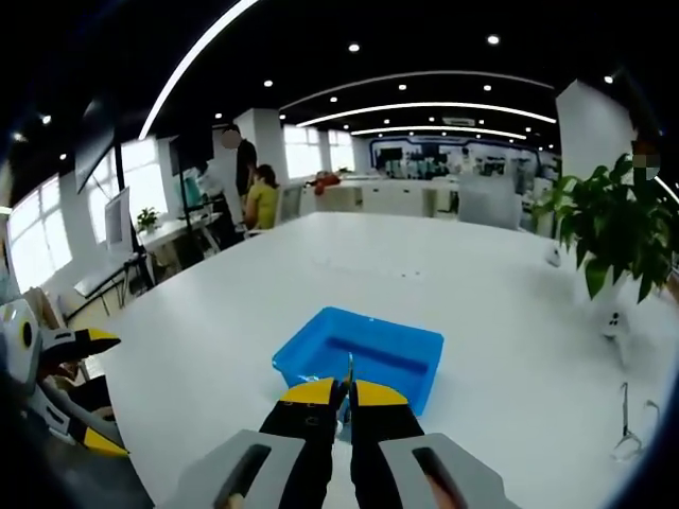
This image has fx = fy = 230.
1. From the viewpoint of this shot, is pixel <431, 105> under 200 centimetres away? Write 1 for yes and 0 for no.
0
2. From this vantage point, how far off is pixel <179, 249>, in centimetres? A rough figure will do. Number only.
208
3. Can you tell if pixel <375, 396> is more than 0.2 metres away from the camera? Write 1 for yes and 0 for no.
0
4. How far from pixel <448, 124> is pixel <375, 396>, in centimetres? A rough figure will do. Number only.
597
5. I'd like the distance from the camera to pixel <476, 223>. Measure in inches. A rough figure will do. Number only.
51
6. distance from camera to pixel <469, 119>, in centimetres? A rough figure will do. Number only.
371
